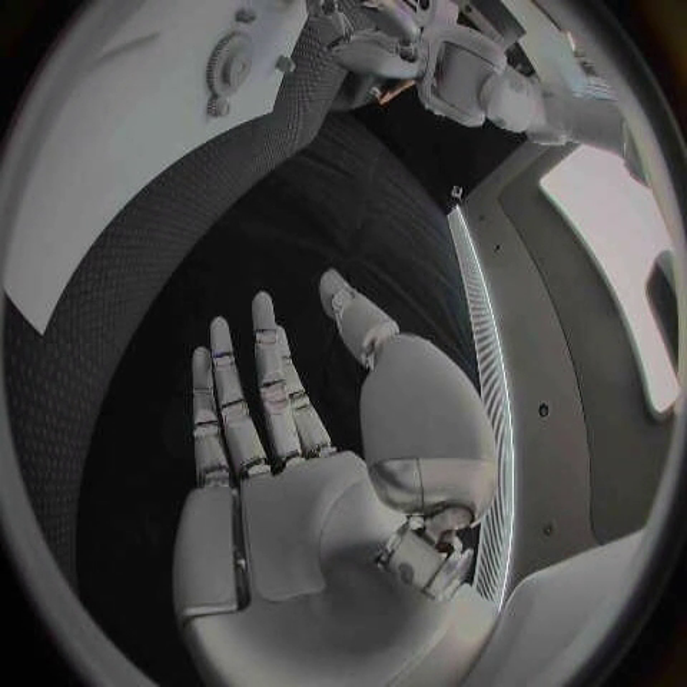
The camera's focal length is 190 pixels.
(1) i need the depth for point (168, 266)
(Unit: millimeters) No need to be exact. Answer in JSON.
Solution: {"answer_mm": 215}
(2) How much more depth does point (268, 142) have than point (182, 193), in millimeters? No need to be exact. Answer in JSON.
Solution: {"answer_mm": 141}
